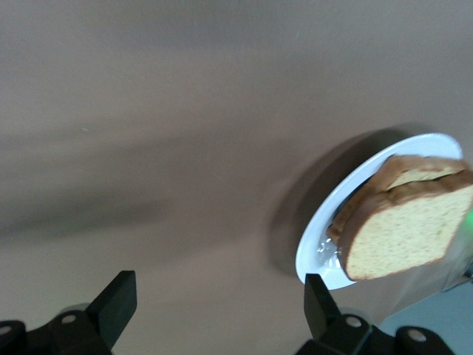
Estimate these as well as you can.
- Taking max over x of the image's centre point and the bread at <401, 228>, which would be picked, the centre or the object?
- The object.
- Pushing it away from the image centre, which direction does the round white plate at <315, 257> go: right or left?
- Right.
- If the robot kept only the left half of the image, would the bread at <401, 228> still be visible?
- No.
